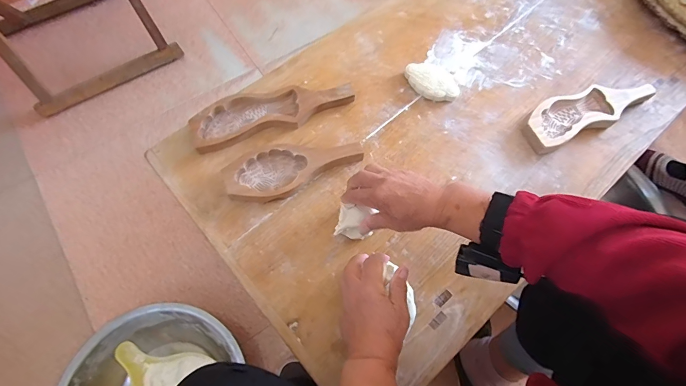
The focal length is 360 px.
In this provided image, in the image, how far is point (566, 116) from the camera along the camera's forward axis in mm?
620

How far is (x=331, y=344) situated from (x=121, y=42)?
108.1cm

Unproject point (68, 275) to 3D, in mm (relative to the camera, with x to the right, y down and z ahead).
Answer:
(-597, 179, 793)

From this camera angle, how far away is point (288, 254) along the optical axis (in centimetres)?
52.5

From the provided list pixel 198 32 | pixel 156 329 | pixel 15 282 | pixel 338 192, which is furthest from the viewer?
pixel 198 32

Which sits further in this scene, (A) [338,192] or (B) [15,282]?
(B) [15,282]

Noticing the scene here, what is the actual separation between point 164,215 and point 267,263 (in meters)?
0.449

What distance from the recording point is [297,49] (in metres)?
1.053

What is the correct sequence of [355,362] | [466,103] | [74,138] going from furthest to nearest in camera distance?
[74,138] → [466,103] → [355,362]

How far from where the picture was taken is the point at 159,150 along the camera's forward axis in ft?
1.930

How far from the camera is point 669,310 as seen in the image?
25.8 cm

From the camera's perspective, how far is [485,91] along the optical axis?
647 millimetres

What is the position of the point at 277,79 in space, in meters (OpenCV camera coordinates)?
(-0.115, -0.198, 0.639)

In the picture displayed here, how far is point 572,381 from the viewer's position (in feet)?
1.646

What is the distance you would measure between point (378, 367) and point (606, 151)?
1.710ft

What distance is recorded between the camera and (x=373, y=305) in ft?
1.336

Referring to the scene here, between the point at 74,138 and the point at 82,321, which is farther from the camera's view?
the point at 74,138

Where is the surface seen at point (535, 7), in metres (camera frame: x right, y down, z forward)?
(0.388, -0.374, 0.734)

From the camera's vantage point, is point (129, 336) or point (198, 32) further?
point (198, 32)

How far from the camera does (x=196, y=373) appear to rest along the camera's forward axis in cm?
36.7

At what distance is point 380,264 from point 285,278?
0.148 m

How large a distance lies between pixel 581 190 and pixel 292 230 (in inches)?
18.05

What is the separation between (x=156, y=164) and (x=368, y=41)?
43.2 cm
